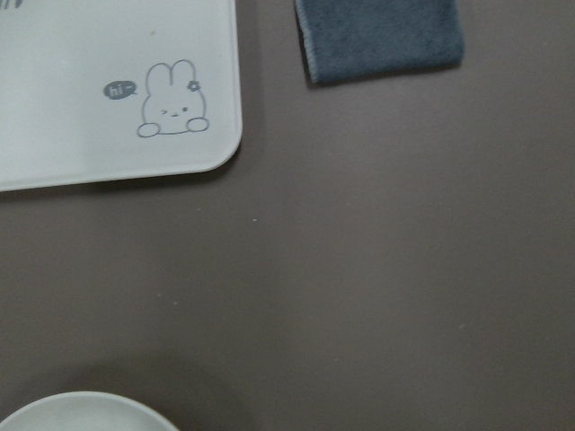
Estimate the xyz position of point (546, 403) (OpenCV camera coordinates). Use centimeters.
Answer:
(18.4, 13.6, 29.5)

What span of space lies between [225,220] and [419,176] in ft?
0.506

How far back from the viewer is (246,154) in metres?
0.333

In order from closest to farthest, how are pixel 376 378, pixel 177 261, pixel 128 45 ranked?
1. pixel 376 378
2. pixel 177 261
3. pixel 128 45

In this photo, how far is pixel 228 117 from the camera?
1.094 feet

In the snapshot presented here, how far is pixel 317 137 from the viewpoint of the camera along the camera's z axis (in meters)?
0.330

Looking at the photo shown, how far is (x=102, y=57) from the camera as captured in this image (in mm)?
351

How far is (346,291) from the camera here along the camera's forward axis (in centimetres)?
31.6

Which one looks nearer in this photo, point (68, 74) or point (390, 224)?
point (390, 224)

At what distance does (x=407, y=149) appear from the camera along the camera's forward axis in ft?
1.062

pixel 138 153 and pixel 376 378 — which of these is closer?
pixel 376 378

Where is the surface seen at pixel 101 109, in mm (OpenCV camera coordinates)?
(-155, -87, 345)

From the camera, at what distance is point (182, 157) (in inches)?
13.07

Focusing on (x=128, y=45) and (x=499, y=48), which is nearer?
(x=499, y=48)

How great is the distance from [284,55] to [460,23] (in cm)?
14.1

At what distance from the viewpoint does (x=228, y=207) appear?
33.0 cm

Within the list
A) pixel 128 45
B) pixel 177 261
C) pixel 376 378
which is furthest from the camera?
pixel 128 45

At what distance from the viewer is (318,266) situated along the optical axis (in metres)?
0.319

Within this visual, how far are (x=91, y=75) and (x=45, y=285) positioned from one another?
0.585ft

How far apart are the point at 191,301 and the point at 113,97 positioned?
0.593ft

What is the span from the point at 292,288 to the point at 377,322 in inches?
2.71

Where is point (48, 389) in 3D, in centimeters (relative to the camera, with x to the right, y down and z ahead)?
(-18.9, 13.8, 32.6)

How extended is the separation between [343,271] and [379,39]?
184mm
